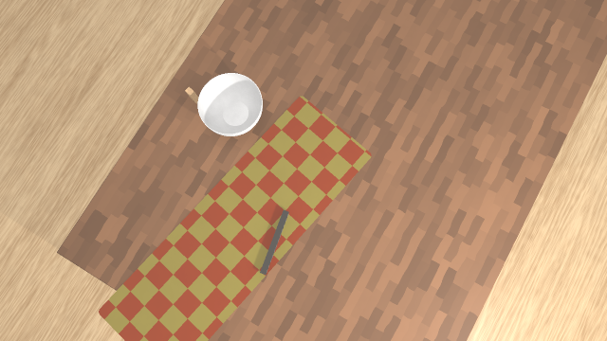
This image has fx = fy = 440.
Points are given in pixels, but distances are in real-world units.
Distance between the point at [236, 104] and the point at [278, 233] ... 11 inches
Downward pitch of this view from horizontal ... 79 deg
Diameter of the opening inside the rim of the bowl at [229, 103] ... 5 inches
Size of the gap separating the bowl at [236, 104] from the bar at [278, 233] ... 7 inches
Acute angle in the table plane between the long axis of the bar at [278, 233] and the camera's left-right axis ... 70 deg
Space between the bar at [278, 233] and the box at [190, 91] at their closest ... 12 inches
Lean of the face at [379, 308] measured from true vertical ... 90 deg
